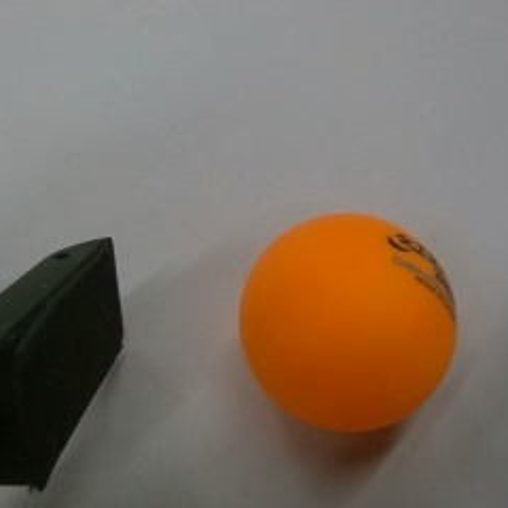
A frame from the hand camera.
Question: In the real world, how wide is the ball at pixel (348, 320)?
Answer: 3.8 cm.

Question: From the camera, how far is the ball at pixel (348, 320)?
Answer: 7.3 cm.

